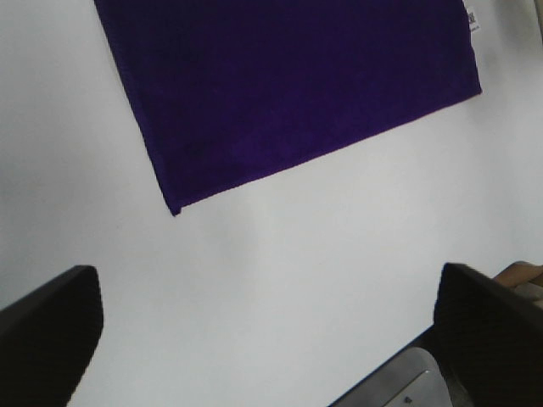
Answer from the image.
For alignment with the tag, what lateral step should the arm take? Answer: right by 19.9 centimeters
For alignment with the towel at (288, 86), what lateral step should the arm take? Answer: right by 1.6 centimeters
How far does the arm still need to advance before the fingertips are even with the tag? Answer: 33.1 centimeters
